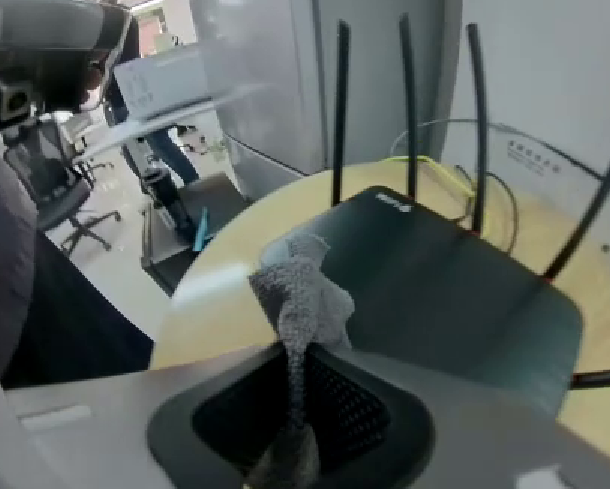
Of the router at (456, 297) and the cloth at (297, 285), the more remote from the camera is the router.
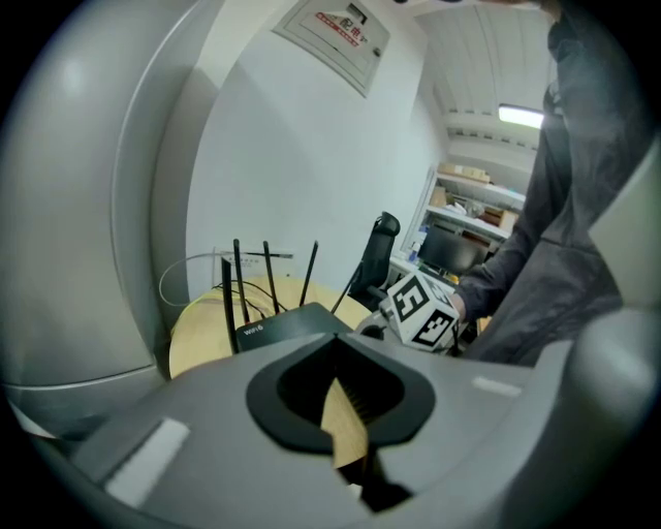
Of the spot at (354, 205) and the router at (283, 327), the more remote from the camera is the spot at (354, 205).
